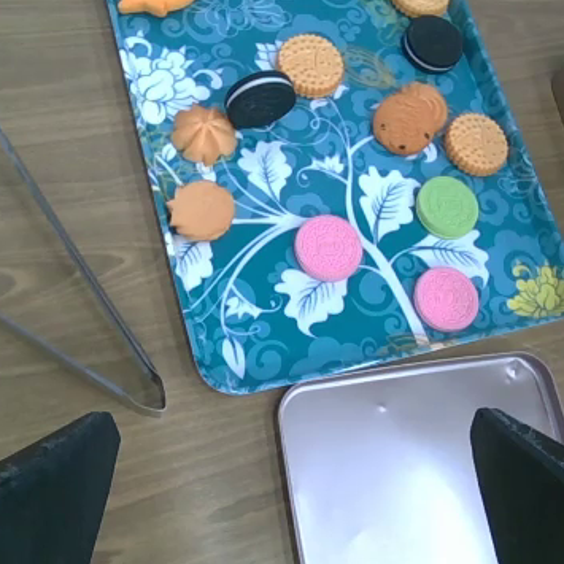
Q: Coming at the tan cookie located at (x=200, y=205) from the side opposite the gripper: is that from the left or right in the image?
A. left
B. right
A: A
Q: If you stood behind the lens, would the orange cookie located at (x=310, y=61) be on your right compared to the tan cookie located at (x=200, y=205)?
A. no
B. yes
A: B
